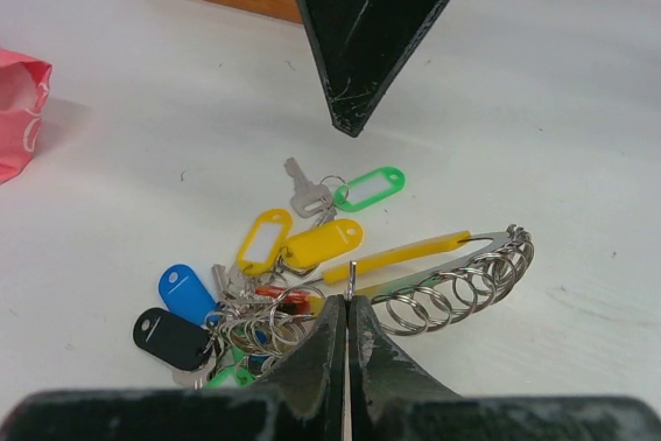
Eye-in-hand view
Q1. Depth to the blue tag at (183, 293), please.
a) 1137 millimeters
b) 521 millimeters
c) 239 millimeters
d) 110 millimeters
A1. c) 239 millimeters

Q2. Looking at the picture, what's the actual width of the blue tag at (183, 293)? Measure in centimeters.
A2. 2.0 centimeters.

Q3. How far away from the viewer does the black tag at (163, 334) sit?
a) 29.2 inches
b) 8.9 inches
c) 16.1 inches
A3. b) 8.9 inches

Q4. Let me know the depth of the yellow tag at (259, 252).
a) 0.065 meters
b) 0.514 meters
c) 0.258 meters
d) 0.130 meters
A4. c) 0.258 meters

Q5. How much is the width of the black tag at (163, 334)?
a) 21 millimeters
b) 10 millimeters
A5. a) 21 millimeters

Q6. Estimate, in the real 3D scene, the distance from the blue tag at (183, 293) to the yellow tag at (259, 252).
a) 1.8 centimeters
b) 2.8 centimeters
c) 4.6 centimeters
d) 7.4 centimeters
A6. c) 4.6 centimeters

